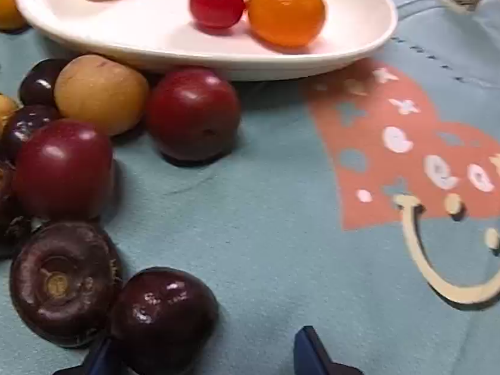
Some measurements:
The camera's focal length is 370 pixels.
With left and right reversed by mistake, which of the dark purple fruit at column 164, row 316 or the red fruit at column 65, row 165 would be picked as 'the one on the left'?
The dark purple fruit.
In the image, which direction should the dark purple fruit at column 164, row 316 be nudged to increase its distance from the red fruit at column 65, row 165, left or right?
Right.
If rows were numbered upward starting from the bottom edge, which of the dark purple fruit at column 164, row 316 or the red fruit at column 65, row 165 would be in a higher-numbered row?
The red fruit.
